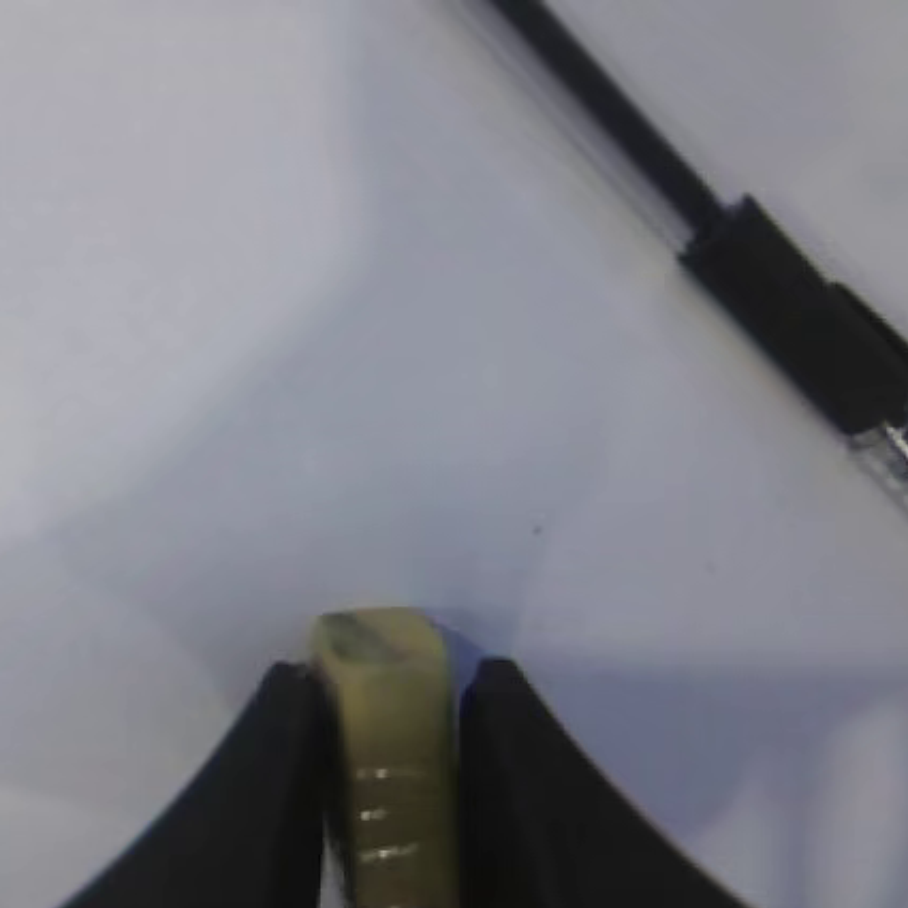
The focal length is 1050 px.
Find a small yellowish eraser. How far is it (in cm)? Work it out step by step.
Position in the image: (387, 812)
Edge pixels: (343, 795), (455, 779)
Size in pixels = √((455 − 343)² + (795 − 779)²) = 113 px
True size ≈ 1.1 cm
Depth = focal length × true size / size in pixels = 1050 × 1.1 / 113 = 10.2 cm
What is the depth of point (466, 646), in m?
0.126
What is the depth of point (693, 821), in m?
0.132
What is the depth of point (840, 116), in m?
0.125
